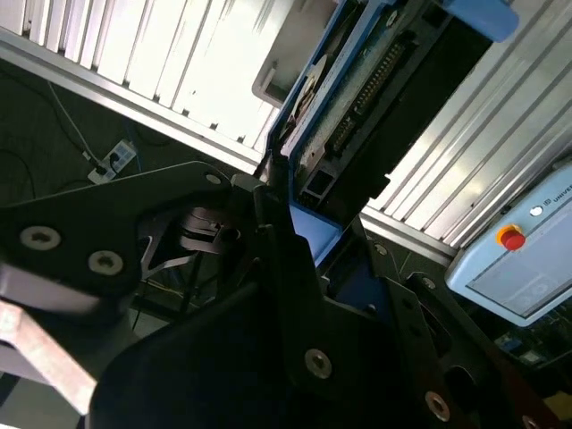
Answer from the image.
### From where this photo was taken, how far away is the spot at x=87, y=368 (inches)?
The depth is 2.4 inches.

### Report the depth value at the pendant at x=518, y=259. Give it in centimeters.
Maybe 55.1 centimeters.

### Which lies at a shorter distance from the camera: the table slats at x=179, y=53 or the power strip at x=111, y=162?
The table slats sits closer.

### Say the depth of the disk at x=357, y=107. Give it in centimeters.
It's 11.7 centimeters away.

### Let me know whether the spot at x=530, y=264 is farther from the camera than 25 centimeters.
yes

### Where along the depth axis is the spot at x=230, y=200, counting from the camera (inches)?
Approximately 4.4 inches.

